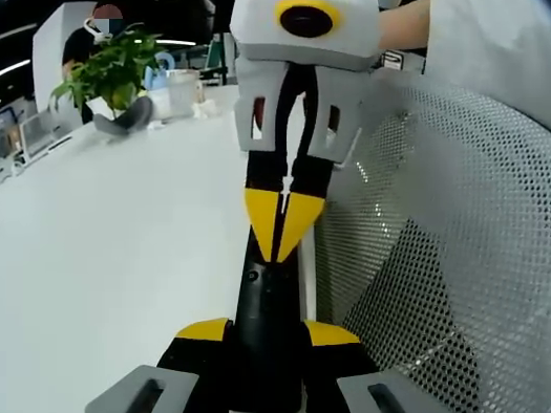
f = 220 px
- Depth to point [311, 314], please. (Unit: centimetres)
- 12.9 cm.
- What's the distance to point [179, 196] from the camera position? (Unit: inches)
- 9.4 in.
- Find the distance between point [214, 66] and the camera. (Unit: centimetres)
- 144.0 cm.
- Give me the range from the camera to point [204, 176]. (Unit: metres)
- 0.275 m.
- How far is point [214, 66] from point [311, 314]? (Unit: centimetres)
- 182.2 cm.
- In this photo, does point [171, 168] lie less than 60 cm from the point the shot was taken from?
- Yes.
